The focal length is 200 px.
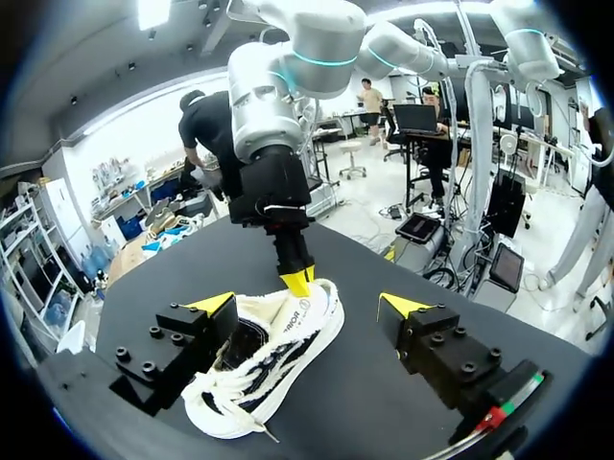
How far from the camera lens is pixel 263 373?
0.455 feet

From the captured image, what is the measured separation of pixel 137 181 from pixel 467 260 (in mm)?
5184

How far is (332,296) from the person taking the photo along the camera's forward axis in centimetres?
23.3

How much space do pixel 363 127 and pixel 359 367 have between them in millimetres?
5678

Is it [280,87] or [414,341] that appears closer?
[414,341]

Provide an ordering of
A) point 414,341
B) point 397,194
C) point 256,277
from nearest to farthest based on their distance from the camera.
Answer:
1. point 414,341
2. point 256,277
3. point 397,194

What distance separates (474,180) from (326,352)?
90.4cm

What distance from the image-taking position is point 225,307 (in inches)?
3.76

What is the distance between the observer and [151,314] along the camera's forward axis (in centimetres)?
30.5

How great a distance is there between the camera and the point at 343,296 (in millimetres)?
290

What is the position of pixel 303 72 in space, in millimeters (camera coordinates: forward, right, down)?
(228, -8, -218)

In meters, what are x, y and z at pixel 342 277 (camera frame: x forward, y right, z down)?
(0.324, 0.056, 0.085)

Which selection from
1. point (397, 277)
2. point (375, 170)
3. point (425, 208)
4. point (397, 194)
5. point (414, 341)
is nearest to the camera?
point (414, 341)

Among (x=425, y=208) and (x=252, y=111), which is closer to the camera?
(x=252, y=111)

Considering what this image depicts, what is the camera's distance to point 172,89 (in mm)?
2873

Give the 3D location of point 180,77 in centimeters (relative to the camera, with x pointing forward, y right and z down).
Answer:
(283.2, -278.7, -323.6)

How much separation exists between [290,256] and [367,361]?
16.1 cm

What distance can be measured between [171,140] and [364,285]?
15.423ft

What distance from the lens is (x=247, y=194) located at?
23.9 cm

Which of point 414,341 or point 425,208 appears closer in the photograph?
point 414,341

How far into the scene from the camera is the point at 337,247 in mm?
392

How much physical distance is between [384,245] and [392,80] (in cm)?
622.2

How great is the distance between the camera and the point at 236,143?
9.13 inches
